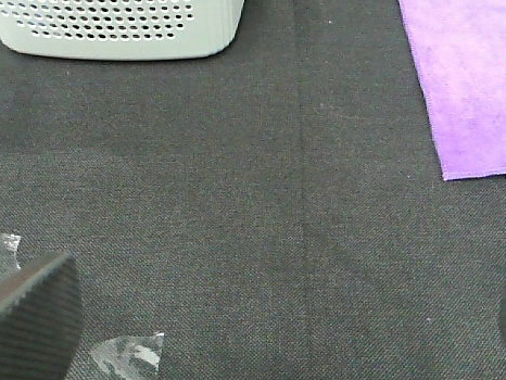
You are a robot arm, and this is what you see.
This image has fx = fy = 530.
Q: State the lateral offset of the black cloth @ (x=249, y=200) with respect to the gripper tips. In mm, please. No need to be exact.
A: 28 millimetres left
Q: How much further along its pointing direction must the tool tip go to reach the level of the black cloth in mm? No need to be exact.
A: 252 millimetres
